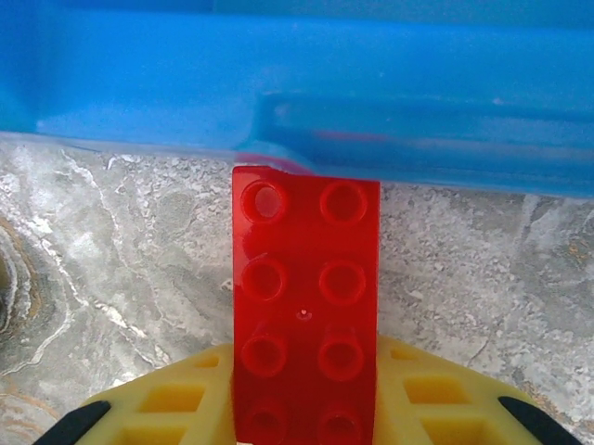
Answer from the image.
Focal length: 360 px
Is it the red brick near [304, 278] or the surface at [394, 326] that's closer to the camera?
red brick near [304, 278]
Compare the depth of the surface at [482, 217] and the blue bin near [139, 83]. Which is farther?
surface at [482, 217]
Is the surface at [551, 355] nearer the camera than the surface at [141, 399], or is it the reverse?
surface at [141, 399]
